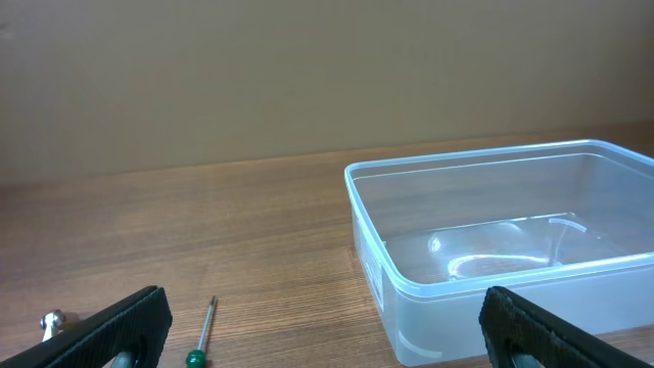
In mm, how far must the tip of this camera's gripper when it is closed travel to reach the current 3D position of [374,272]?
196

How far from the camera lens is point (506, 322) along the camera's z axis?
0.271 ft

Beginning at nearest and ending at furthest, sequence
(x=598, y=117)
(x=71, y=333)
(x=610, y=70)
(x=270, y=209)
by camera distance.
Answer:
(x=71, y=333) < (x=270, y=209) < (x=610, y=70) < (x=598, y=117)

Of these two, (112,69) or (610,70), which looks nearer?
(112,69)

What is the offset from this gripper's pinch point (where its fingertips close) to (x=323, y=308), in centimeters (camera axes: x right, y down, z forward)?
(-0.3, 8.1, 21.3)

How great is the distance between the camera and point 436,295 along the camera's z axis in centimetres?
19.4

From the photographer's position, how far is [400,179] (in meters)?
0.34

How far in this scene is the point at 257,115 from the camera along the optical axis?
579mm

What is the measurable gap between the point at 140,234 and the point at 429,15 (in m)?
0.55

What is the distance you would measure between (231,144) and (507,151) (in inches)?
17.30

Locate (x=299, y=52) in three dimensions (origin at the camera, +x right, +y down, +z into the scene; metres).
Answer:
(-0.046, -0.217, 0.544)

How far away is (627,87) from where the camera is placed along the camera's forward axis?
2.227ft

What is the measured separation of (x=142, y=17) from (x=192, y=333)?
0.45 meters

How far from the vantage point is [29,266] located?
37.6cm

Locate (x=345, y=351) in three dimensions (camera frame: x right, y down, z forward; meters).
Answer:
(0.015, 0.136, 0.270)

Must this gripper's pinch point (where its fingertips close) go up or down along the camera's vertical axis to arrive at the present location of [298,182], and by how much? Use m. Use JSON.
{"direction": "up", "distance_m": 0.038}

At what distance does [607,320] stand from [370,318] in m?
0.19

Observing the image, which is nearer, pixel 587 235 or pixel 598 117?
pixel 587 235

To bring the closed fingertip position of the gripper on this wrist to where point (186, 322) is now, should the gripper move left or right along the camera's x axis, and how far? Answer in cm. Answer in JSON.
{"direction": "left", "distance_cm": 12.8}

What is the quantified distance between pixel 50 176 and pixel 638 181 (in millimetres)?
833

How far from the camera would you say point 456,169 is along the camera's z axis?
13.78 inches

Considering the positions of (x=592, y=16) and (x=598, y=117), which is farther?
(x=598, y=117)

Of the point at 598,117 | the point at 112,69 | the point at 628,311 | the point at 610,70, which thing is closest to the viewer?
the point at 628,311

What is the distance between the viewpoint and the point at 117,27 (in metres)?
0.49

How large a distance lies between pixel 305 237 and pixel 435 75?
1.306 feet

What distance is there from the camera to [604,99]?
685 millimetres

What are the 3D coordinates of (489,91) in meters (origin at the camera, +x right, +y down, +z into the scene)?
(0.312, -0.180, 0.634)
